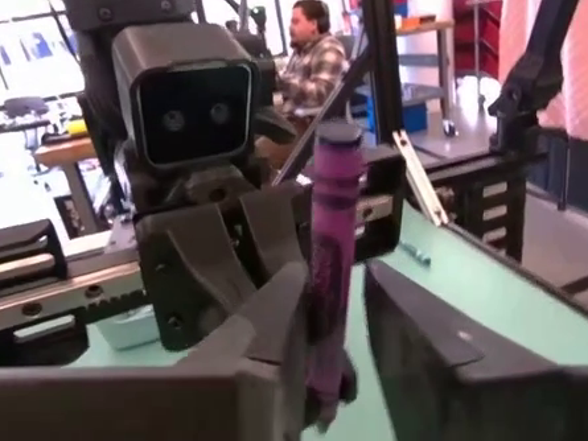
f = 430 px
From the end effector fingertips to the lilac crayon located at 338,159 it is 1.5 inches.
